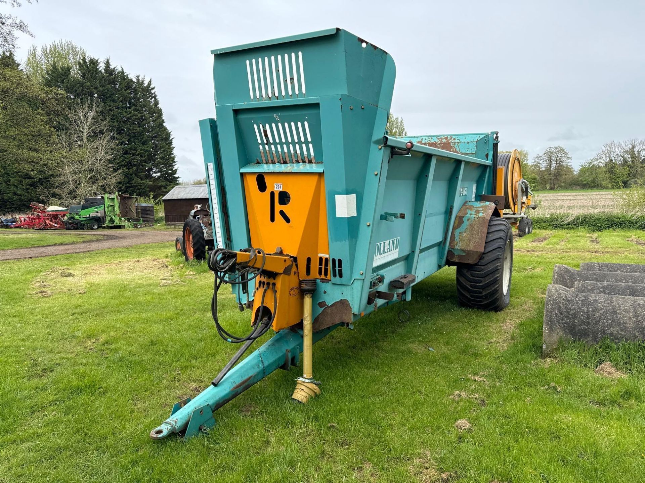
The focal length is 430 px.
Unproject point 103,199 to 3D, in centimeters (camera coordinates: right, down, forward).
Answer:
(-1270, -247, 2503)

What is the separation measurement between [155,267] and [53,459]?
271 inches

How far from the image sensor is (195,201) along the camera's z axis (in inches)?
967

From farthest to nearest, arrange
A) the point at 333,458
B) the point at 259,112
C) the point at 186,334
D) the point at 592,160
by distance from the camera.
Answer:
the point at 592,160 > the point at 186,334 > the point at 259,112 > the point at 333,458

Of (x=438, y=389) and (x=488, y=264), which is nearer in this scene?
(x=438, y=389)

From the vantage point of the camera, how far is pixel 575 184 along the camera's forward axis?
4375 cm

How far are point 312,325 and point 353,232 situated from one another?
0.79 metres

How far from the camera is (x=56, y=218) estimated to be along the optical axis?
23922 mm

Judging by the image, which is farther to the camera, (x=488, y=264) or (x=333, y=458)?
(x=488, y=264)

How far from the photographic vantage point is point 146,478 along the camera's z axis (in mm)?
2404

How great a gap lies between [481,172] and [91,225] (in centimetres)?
2359

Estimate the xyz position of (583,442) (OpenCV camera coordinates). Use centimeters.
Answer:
(154, 119, 255)

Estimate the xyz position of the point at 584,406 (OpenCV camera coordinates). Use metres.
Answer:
(1.80, 1.13, 2.96)

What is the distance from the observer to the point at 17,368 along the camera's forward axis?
3.84 m

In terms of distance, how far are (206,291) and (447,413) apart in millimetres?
4562

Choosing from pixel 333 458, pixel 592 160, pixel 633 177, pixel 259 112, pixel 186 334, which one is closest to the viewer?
pixel 333 458

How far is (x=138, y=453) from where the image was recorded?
261cm

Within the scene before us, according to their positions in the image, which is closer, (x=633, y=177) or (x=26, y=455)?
(x=26, y=455)

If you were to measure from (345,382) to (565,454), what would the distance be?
1.53 m

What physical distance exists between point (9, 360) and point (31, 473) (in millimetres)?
1969

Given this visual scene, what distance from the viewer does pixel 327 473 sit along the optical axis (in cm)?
241

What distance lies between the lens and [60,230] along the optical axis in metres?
22.8

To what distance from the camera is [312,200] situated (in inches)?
119
